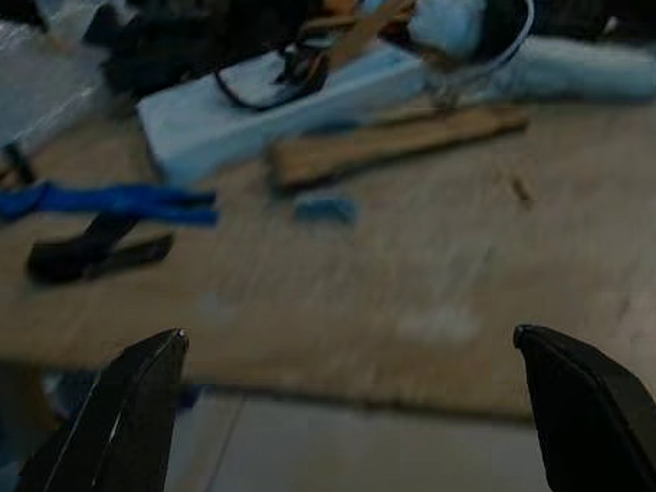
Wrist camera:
The blue strap located at x=65, y=206 sits 31.9 centimeters from the camera.
The distance between the lens and the point at x=240, y=160 is 32.9 centimeters.
Seen from the camera, the point at x=419, y=242 lies at a depth of 24.8 centimeters.
Measured from the camera, the white block located at x=278, y=98 is 35.5 centimeters away.
When the point at x=607, y=7 and the point at x=594, y=265 are compared by distance to the camera, the closer is the point at x=594, y=265.
